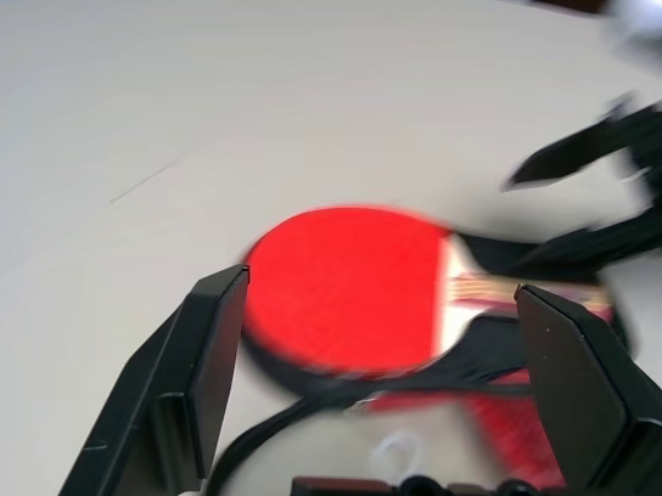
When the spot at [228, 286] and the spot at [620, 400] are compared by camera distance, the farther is the spot at [228, 286].
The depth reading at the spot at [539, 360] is 4 inches.
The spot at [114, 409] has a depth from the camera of 3 inches.
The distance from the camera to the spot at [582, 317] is 4 inches.
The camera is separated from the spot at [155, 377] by 3 inches.
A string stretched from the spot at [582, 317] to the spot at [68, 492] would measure 4 inches.
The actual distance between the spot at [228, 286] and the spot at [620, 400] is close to 3 inches.
